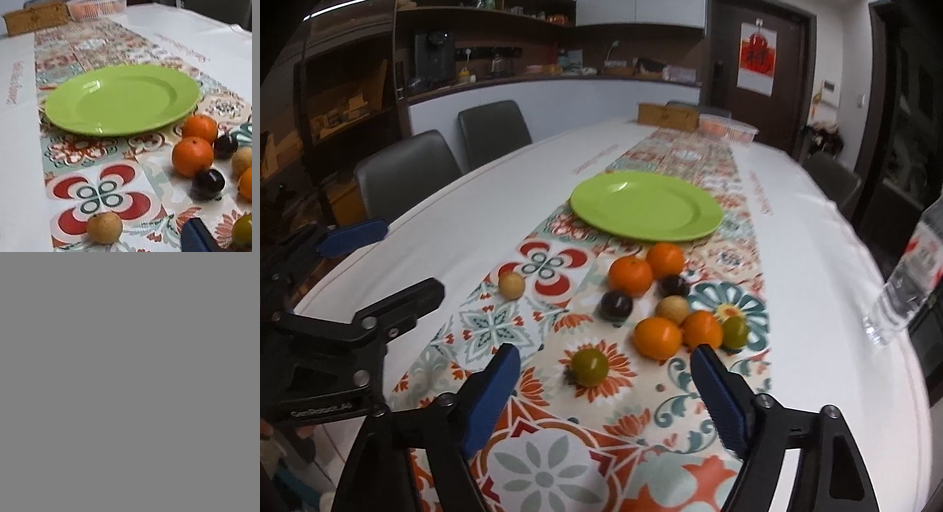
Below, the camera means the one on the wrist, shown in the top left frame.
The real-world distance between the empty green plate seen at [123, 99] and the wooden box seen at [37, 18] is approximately 81.1 centimetres.
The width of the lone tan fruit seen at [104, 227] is 2.8 centimetres.
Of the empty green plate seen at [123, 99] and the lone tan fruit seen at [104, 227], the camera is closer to the lone tan fruit.
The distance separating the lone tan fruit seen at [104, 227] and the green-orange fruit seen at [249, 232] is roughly 10.8 centimetres.
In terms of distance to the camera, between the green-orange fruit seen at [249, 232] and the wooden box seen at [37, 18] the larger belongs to the wooden box.
